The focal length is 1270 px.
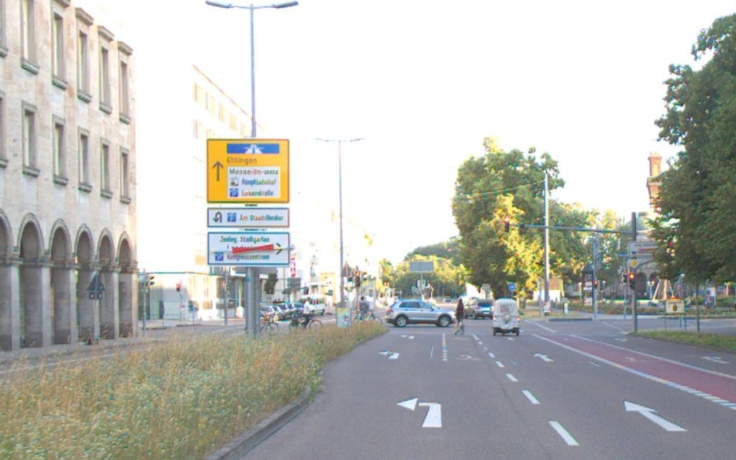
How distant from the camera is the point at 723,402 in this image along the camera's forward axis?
63.6ft

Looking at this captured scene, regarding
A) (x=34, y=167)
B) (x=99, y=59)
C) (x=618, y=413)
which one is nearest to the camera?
(x=618, y=413)

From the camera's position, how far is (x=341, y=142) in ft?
196

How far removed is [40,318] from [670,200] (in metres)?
26.9

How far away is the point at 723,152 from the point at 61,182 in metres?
27.1

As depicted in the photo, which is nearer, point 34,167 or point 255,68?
point 255,68

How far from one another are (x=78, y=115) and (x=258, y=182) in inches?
1112

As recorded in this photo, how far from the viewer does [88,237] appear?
58637mm

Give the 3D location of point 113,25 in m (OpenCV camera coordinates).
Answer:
(-12.18, -9.34, 63.27)

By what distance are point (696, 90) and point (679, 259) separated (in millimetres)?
7829

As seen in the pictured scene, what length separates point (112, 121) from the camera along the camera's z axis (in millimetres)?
62726

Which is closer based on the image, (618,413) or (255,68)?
(618,413)

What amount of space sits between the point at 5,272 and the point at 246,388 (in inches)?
1405

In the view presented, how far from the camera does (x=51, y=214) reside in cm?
5280

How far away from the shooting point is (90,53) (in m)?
59.1

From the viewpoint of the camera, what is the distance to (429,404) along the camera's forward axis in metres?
18.6

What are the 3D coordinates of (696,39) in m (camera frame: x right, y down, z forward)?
(14.60, -8.07, 56.00)

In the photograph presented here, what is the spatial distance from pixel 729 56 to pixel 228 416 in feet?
146

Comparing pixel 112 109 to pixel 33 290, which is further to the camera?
pixel 112 109

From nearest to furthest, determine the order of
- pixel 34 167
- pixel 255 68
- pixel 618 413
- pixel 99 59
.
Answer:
pixel 618 413, pixel 255 68, pixel 34 167, pixel 99 59

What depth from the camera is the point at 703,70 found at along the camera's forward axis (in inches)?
2286

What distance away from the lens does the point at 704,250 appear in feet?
176

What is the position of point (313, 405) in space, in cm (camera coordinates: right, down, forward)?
(-77, 239, 1824)
